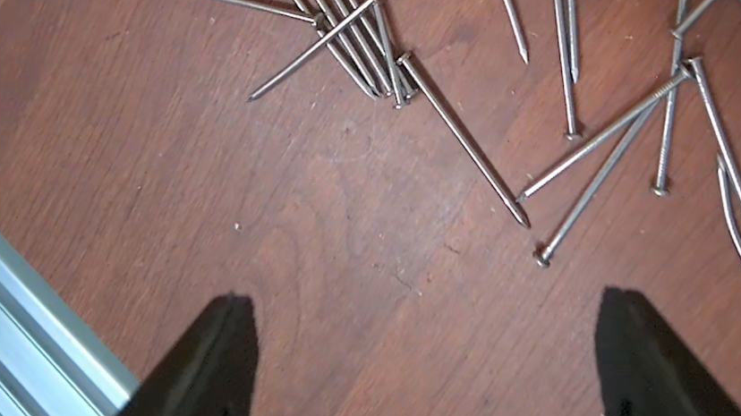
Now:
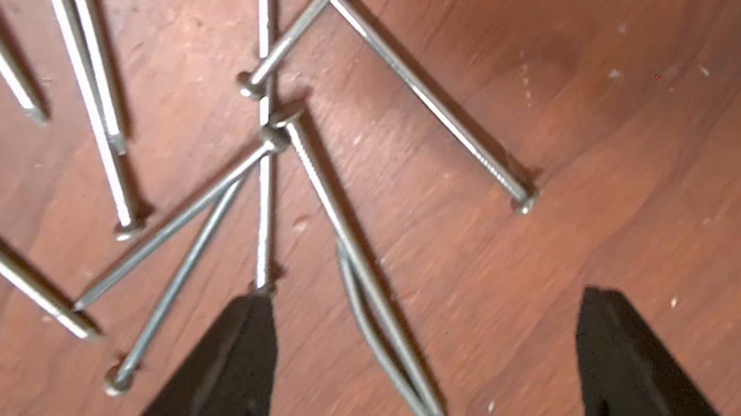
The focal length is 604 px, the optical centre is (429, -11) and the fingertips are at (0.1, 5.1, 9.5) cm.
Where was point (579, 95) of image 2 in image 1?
out of view
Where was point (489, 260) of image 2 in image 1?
out of view
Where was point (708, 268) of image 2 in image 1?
out of view
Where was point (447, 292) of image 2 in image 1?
out of view
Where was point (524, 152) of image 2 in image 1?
out of view
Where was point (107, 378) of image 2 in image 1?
[526, 265]
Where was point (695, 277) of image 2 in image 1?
out of view
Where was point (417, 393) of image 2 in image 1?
out of view
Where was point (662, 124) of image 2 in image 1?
out of view
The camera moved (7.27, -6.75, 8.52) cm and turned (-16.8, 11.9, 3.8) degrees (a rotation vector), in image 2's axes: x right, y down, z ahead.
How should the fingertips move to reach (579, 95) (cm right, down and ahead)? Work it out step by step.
Match in image 1: out of view, so can't triangulate
Depth by eye ≈ 12.3 cm
Right of the camera ≈ 3.1 cm
Down from the camera ≈ 2.0 cm
Offset = (right, down, depth) - fingertips = (3.1, 2.0, 12.3) - (0.1, 5.1, 9.5) = (3.0, -3.1, 2.8) cm
If I closed now, would that point be between the fingertips? no
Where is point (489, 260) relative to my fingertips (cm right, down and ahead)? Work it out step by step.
Match in image 1: out of view, so can't triangulate
Depth by eye ≈ 13.6 cm
Right of the camera ≈ 1.4 cm
Down from the camera ≈ 5.7 cm
Offset = (right, down, depth) - fingertips = (1.4, 5.7, 13.6) - (0.1, 5.1, 9.5) = (1.3, 0.6, 4.1) cm
If I closed now, would that point be between the fingertips? no
